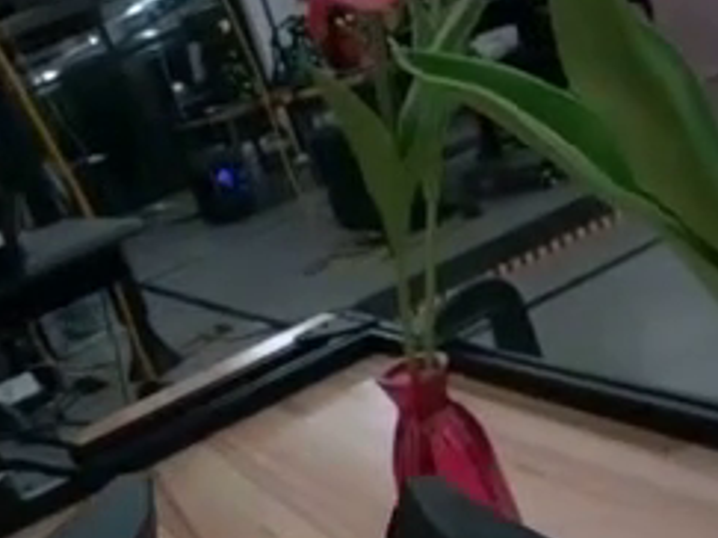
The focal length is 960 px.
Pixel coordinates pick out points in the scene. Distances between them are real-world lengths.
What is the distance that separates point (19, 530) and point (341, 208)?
14.811ft

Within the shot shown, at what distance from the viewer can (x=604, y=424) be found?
1.985ft

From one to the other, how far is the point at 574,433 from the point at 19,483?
42.9 centimetres

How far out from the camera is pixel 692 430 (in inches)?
21.72

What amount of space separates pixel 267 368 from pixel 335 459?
209mm

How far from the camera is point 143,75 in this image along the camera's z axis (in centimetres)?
578.4

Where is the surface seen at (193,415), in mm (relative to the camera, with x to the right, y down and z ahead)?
(-143, 125, 808)

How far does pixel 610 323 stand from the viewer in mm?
2984

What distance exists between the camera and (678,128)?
0.153 meters

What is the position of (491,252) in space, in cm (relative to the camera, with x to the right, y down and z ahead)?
(51.9, -5.9, 409.1)

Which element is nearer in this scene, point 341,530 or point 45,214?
point 341,530

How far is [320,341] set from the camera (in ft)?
2.883

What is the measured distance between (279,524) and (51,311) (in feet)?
2.026

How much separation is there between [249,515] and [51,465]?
21.7cm

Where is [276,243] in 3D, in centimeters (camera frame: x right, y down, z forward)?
(-48.4, -13.9, 547.3)

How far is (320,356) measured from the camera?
0.845 meters

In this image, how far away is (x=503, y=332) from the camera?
79.5 cm

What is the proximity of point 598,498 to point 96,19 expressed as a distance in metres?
5.679

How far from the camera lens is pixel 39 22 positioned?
18.469 ft
